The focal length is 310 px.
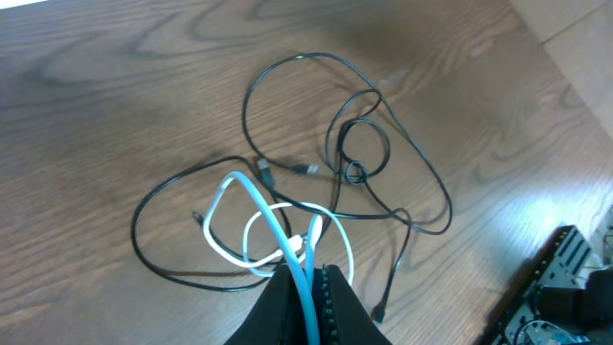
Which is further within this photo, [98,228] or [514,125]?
[514,125]

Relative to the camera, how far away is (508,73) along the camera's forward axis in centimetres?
71.0

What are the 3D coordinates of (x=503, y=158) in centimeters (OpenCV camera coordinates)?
(39.0, -2.9, 61.9)

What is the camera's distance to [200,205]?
0.395 meters

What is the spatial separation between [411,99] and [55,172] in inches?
21.59

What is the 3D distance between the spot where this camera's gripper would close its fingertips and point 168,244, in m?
0.325

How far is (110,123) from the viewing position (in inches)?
15.25

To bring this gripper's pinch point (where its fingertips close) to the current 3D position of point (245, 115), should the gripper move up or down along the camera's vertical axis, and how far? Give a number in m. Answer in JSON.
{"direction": "up", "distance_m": 0.117}

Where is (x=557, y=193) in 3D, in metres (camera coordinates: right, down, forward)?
(0.522, 0.042, 0.645)

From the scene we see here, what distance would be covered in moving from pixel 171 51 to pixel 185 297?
33.5 centimetres

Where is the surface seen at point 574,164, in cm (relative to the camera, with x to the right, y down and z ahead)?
(59.8, -2.0, 69.4)

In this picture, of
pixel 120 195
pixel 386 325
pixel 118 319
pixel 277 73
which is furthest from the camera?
pixel 277 73

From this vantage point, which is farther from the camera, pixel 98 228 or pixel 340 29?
pixel 340 29

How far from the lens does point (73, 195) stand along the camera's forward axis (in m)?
0.351

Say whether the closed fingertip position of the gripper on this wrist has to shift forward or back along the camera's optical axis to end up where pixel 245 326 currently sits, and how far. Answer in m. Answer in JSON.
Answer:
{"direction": "back", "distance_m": 0.036}

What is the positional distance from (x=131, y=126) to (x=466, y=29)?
0.716 m

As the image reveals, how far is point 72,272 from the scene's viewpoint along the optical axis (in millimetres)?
330

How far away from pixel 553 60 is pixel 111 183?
101.1 centimetres

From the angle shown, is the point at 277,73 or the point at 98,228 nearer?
the point at 98,228

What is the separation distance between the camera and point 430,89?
60.4 centimetres

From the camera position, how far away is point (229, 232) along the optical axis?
0.398 m

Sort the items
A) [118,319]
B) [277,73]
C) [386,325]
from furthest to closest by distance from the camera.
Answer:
[277,73] > [386,325] > [118,319]

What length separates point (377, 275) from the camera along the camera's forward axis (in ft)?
1.481

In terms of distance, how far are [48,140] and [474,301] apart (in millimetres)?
635

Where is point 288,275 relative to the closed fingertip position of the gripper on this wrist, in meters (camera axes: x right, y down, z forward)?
(-0.004, -0.006, -0.011)

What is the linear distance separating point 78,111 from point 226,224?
0.749 ft

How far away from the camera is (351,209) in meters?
0.468
